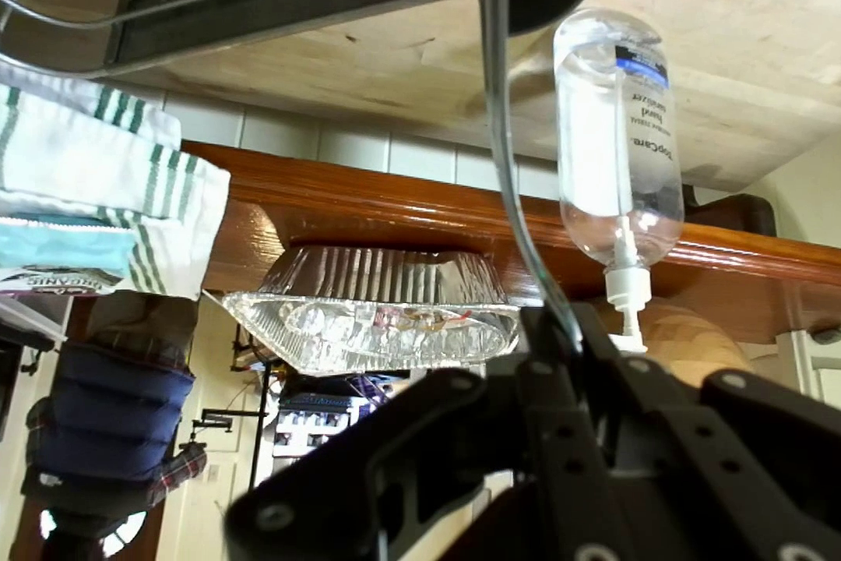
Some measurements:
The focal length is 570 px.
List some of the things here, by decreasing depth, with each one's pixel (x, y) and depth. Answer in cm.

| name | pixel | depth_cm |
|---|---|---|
| aluminum foil tray | [321, 310] | 60.0 |
| hand sanitizer bottle | [620, 181] | 43.0 |

